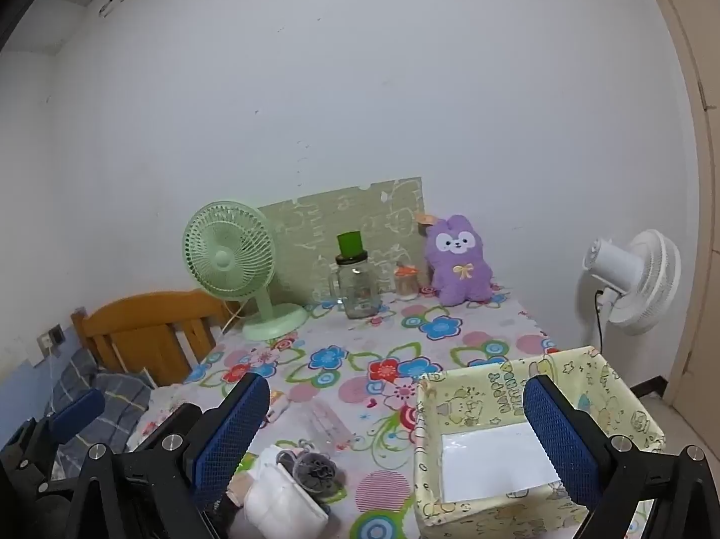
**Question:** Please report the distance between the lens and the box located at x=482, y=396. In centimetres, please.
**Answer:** 29.6

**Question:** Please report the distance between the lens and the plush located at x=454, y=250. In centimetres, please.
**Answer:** 67.2

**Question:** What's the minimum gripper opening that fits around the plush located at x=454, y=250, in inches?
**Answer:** 4.7

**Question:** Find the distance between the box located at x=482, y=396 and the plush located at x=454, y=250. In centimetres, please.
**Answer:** 42.6

